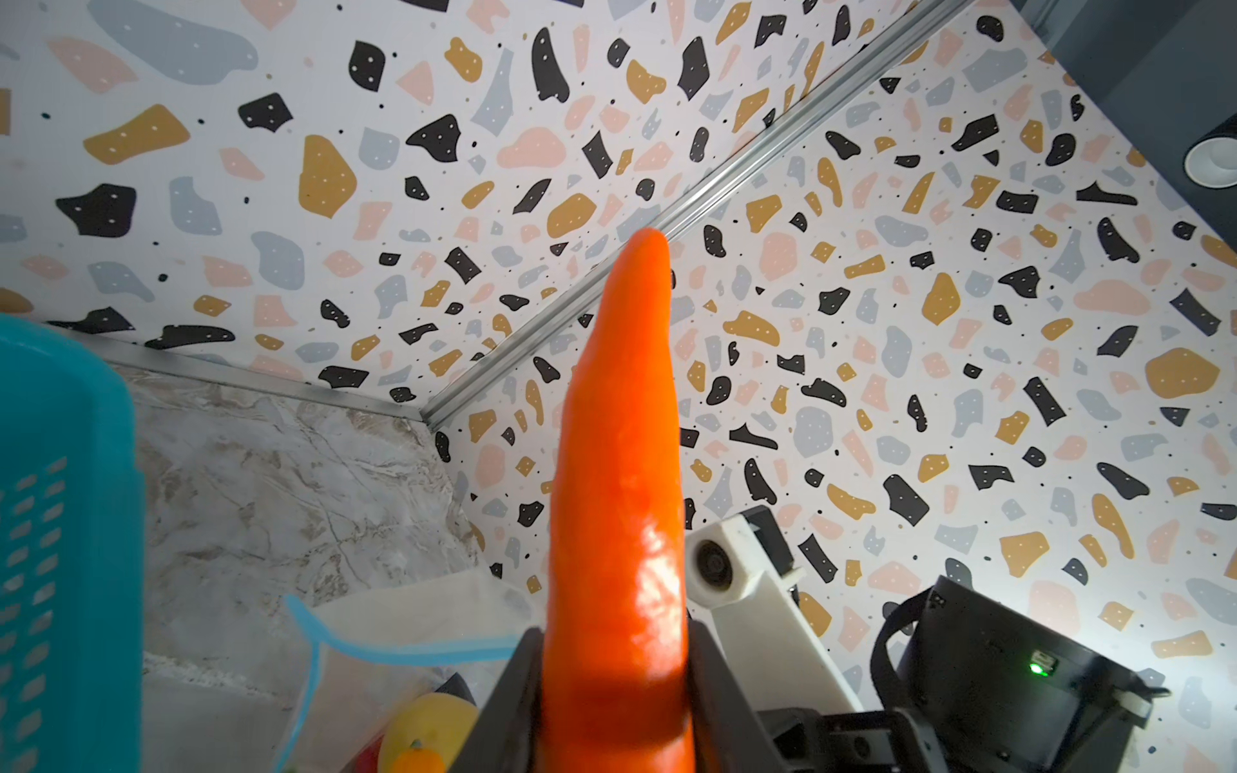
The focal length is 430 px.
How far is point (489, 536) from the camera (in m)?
0.640
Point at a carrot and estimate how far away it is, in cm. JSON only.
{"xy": [616, 715], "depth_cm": 6.7}
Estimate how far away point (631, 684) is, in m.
0.068
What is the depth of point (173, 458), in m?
0.307
